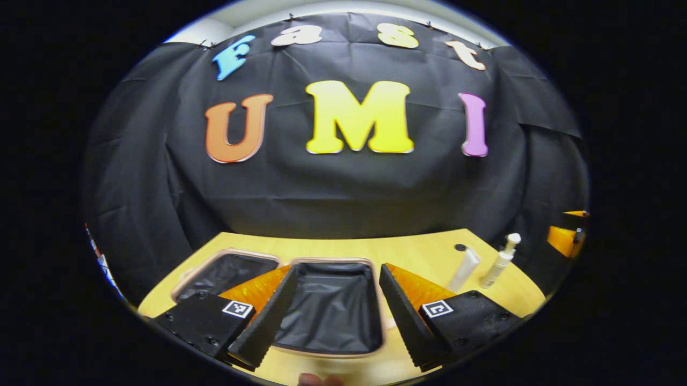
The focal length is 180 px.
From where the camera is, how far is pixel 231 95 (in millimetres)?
451

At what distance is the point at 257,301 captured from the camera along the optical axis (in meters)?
0.076

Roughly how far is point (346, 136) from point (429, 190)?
359mm

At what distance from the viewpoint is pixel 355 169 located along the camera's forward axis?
53.9cm

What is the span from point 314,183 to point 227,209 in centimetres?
39.2

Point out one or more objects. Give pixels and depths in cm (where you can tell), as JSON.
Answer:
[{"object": "pump bottle", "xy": [499, 260]}, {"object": "slim tube", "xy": [464, 268]}, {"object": "wooden table", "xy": [418, 252], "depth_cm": 49.8}]

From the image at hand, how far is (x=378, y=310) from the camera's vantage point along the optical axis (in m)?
0.240

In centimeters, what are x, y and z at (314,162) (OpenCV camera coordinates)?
(-9.2, -11.9, 53.2)

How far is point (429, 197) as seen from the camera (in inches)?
22.30

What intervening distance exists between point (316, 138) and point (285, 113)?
155mm

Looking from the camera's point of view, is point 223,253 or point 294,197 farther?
point 294,197

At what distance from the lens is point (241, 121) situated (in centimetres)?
48.7

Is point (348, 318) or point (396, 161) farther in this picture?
point (396, 161)

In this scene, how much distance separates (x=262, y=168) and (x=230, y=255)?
343mm

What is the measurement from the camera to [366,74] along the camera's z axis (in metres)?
0.441

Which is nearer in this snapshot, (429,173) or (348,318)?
(348,318)

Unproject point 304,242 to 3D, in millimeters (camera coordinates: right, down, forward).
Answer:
(-137, 192, 574)

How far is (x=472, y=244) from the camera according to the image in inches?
19.38
